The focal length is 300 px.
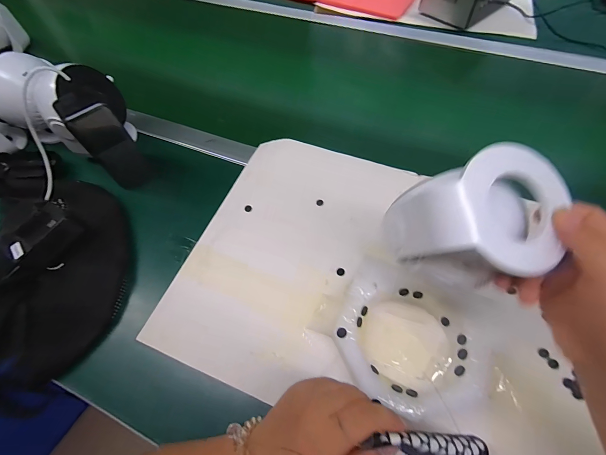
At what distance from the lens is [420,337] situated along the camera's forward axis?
0.333 metres

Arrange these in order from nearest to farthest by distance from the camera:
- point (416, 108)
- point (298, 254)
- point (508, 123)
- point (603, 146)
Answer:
point (298, 254), point (603, 146), point (508, 123), point (416, 108)

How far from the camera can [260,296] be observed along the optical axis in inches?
14.43

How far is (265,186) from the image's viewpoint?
0.446 meters

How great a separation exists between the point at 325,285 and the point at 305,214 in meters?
0.108

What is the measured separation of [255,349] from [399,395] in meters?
0.155

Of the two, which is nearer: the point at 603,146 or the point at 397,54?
the point at 603,146

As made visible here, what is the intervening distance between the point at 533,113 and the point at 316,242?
3.561 ft

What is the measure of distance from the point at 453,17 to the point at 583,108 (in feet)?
1.944

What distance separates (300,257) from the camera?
391 millimetres

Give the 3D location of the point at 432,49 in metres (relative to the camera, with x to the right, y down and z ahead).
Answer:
(0.492, -0.677, 1.146)

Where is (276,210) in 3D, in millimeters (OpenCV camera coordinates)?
(-37, -24, 430)

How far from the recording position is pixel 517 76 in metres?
1.046

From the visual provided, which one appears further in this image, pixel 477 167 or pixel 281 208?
pixel 281 208

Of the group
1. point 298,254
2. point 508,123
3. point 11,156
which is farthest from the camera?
point 508,123

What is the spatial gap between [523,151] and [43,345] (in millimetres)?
523

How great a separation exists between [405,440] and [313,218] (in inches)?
10.74

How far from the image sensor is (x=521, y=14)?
68.0cm

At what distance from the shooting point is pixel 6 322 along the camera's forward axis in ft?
1.175

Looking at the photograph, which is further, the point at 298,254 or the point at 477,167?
the point at 298,254

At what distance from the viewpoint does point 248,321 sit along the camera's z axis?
35.3 centimetres

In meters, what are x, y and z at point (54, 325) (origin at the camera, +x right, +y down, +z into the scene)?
(-0.308, 0.122, 0.375)

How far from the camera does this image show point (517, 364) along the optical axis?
0.312m
